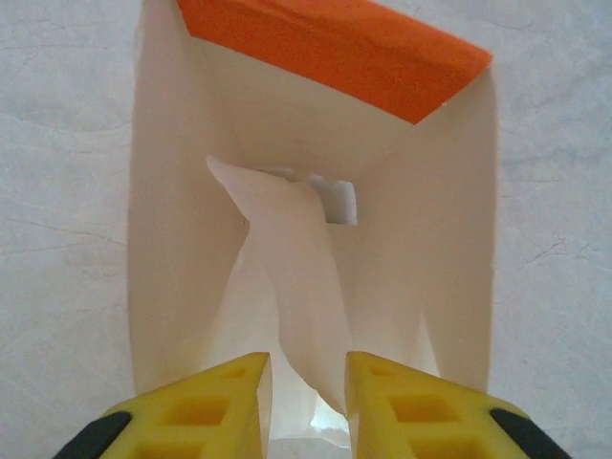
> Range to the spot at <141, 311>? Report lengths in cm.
Looks like 16.7 centimeters.
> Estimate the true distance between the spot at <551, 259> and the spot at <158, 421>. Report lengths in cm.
I get 22.6 centimeters.
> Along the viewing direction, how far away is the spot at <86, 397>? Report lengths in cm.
It's 16.0 centimeters away.
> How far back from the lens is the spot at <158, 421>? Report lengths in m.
I'd estimate 0.062 meters.
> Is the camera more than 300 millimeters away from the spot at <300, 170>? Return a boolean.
False
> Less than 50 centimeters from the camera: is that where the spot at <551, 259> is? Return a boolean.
True
